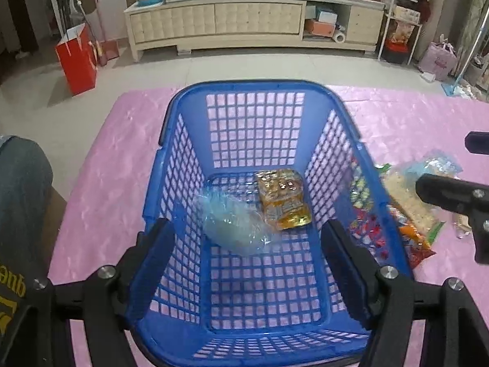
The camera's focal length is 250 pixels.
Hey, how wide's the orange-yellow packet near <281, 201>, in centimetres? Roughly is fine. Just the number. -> 6
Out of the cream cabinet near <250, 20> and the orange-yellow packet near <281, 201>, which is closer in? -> orange-yellow packet
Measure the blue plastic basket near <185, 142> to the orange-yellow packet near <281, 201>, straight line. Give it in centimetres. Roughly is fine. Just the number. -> 14
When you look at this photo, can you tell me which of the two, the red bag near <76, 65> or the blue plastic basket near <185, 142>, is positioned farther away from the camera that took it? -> red bag
